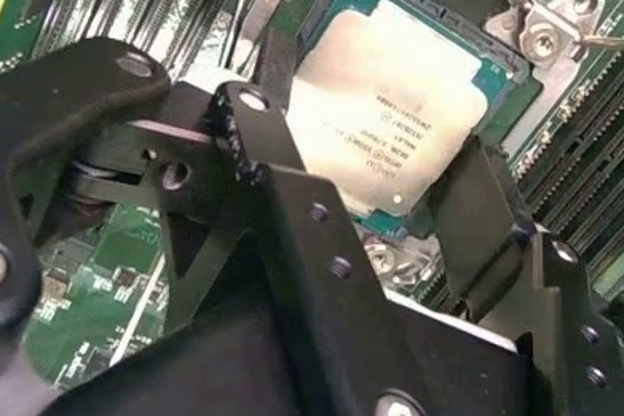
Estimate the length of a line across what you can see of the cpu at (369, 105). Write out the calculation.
Real size ≈ 4.4 cm
Edge pixels: (304, 61), (450, 159)
Size in the image = sqrt((450 - 304)^2 + (159 - 61)^2) = 176 px
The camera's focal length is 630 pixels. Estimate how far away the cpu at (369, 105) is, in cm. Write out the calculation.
Depth = focal length * real size / size in the image = 630 * 4.4 / 176 = 15.8 cm
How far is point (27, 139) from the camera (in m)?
0.076
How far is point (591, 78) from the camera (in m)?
0.158
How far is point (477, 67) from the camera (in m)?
0.148
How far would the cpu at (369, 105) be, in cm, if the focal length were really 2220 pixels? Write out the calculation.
Depth = focal length * real size / size in the image = 2220 * 4.4 / 176 = 55.5 cm
